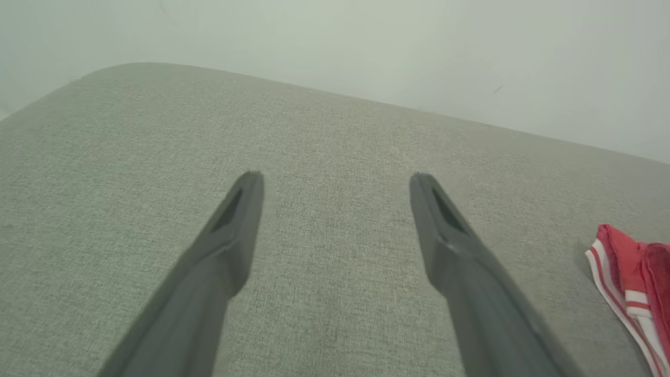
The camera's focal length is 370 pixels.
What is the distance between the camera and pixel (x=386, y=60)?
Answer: The distance between the lens and pixel (x=386, y=60) is 61.0 cm.
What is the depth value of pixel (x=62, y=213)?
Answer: Pixel (x=62, y=213) has a depth from the camera of 23.0 cm.
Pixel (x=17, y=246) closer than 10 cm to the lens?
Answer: No.
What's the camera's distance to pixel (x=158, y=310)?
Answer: The distance from the camera to pixel (x=158, y=310) is 6.6 cm.
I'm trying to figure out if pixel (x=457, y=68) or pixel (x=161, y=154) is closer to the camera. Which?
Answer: Weighing pixel (x=457, y=68) against pixel (x=161, y=154) for camera distance, the nearer is pixel (x=161, y=154).
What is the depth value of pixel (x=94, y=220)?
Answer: The photo places pixel (x=94, y=220) at a depth of 22.9 cm.
